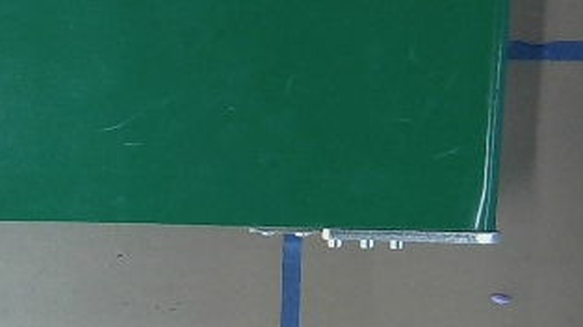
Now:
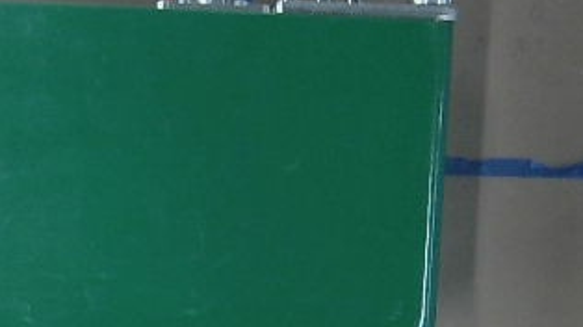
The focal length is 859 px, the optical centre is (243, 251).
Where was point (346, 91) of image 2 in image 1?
out of view
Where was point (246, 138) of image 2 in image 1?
[304, 10]
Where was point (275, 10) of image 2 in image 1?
out of view
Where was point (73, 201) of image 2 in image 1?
[132, 78]
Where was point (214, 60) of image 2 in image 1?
out of view
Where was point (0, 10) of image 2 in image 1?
out of view
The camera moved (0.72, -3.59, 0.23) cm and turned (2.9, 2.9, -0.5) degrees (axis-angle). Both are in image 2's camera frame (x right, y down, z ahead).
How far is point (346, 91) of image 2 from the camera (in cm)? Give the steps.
Match in image 1: out of view, so can't triangulate
Depth by eye ≈ 37.8 cm
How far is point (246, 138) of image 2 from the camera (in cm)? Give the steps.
Match in image 1: (304, 10)
Lens distortion: small
Corrected for the turn = (304, 10) rotated by (-2.9, -2.9, 0.5) degrees = (262, 57)
Disparity in y = 57 - 138 = -81 px
Pixels from centre = 57 - 251 = -194 px
Depth = (focal length * move down - pixels from centre * move ahead) / disparity = (859 * (-3.59) - (-194) * 0.23) / (-81) = (-3083.81 - (-44.62)) / (-81) = -3039.19 / (-81) = 37.5 cm
